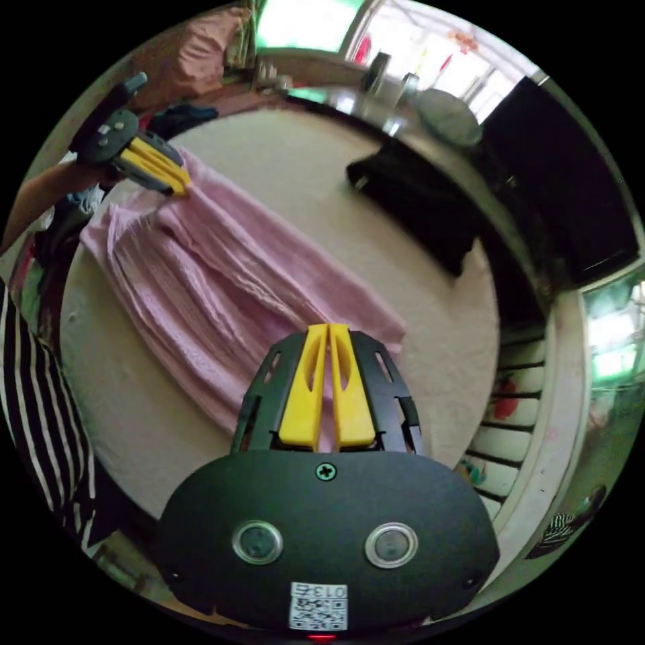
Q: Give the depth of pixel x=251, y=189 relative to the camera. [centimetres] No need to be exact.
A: 25
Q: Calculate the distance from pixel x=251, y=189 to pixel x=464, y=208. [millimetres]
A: 473
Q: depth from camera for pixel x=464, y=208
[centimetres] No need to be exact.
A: 33
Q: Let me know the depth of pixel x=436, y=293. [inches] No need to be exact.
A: 12
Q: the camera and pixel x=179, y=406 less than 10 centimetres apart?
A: no
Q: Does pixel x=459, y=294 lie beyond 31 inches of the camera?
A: no
